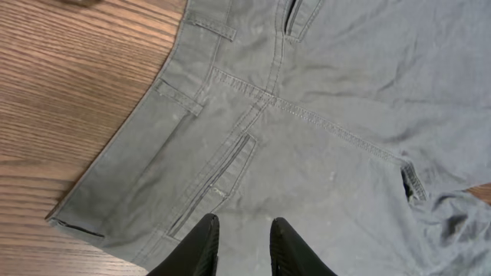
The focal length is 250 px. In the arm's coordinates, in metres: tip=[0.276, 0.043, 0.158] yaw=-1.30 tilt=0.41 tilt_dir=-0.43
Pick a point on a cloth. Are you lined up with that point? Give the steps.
Cloth: pixel (330, 100)
Going straight down, the gripper lands at: (200, 148)
Error right in the picture: about 0.148 m
Error up in the picture: about 0.051 m
Picture right, in the arm's axes = (cos(yaw), sin(yaw)) = (cos(-1.30), sin(-1.30)) = (0.267, -0.964)
Picture up, in the arm's axes = (-sin(yaw), cos(yaw)) = (0.964, 0.267)
Move = error right * picture right + error up * picture up = 0.148 * (0.267, -0.964) + 0.051 * (0.964, 0.267) = (0.089, -0.129) m
New position = tip + move = (0.276, 0.043) + (0.089, -0.129) = (0.365, -0.086) m
Distance to move = sqrt(0.089^2 + (-0.129)^2) = 0.157 m
Lined up (within 0.02 m)? 0.157 >= 0.02, so no
